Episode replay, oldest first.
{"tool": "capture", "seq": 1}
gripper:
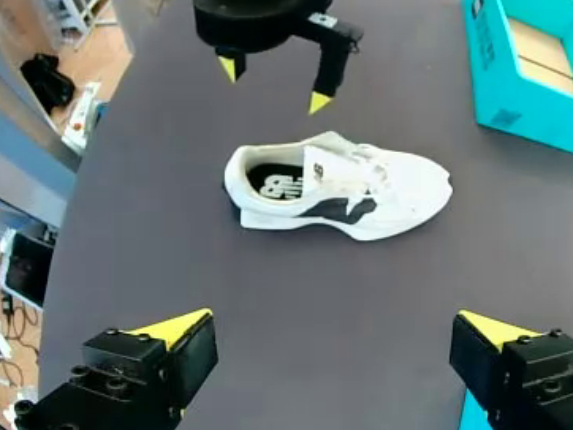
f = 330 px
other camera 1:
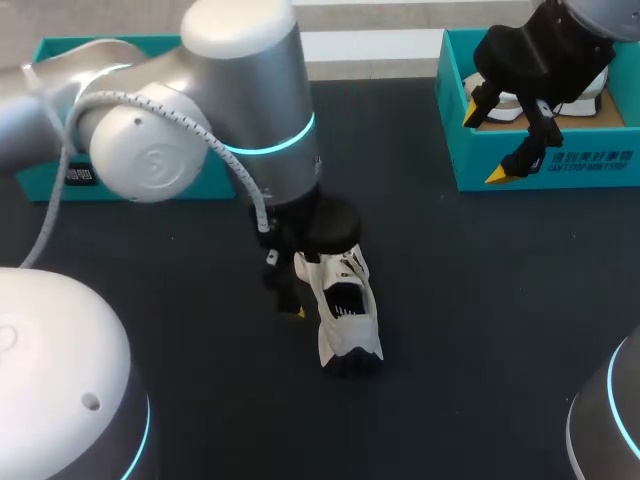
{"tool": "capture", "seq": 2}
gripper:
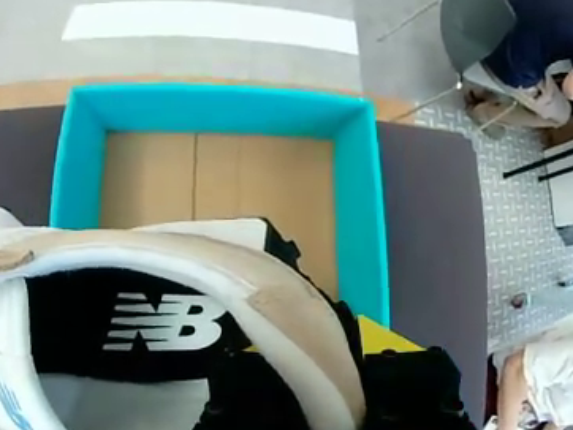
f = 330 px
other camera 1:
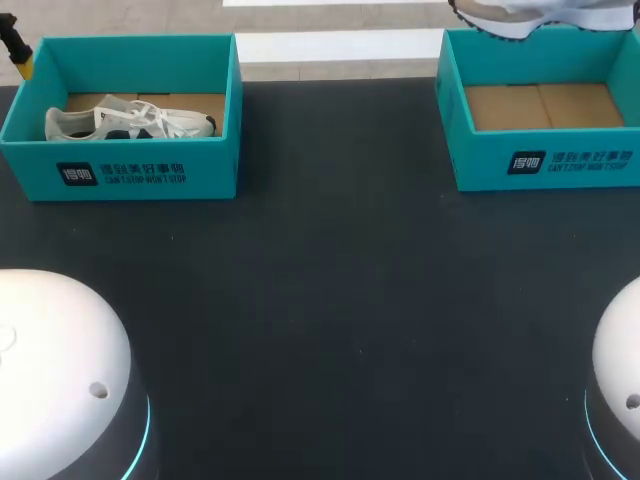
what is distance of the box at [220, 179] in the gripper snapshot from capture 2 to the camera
About 472 millimetres

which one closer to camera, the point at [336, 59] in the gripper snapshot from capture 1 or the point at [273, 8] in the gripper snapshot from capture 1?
The point at [273, 8] in the gripper snapshot from capture 1

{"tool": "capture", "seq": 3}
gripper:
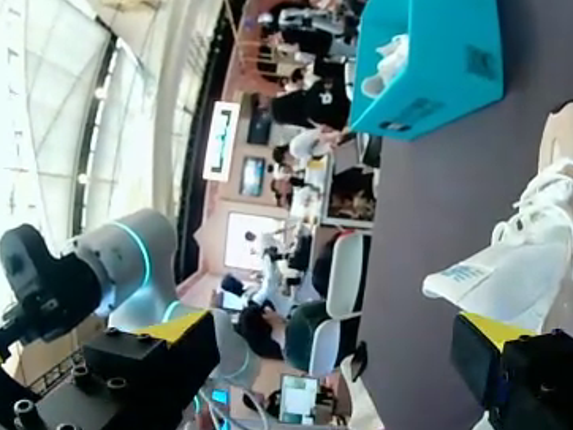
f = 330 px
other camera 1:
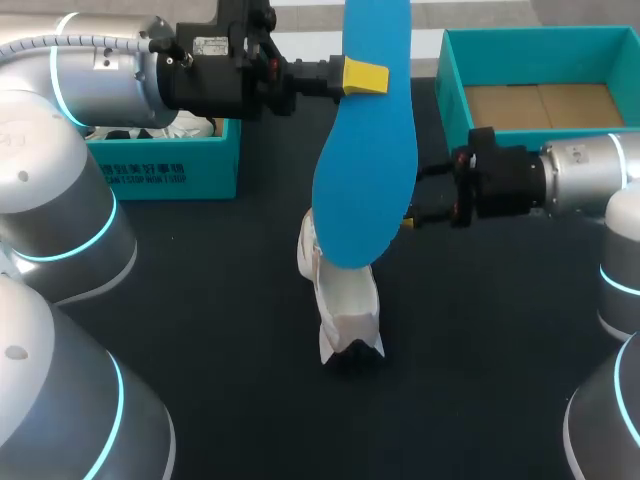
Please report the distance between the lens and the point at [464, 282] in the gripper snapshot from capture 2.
About 547 millimetres

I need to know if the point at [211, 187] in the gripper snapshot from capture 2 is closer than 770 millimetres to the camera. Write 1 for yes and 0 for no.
1

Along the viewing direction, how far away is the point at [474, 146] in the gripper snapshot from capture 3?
About 418 millimetres

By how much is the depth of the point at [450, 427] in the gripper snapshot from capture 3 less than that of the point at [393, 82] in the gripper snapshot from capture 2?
1136 millimetres

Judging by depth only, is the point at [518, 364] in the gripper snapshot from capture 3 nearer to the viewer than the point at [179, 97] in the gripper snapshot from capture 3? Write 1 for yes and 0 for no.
1

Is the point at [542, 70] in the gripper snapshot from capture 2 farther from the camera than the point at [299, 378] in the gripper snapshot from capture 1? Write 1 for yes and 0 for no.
1

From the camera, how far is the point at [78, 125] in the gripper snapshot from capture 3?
About 4949 millimetres

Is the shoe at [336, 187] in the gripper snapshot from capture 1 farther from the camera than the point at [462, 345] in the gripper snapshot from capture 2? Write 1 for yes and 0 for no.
0

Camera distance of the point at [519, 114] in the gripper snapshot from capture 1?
About 418 millimetres

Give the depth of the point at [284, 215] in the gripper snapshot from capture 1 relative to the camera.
About 391 millimetres

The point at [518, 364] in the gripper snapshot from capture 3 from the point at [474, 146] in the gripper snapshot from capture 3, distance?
About 438 millimetres

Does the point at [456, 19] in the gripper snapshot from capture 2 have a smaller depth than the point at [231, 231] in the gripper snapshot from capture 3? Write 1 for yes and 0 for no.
1

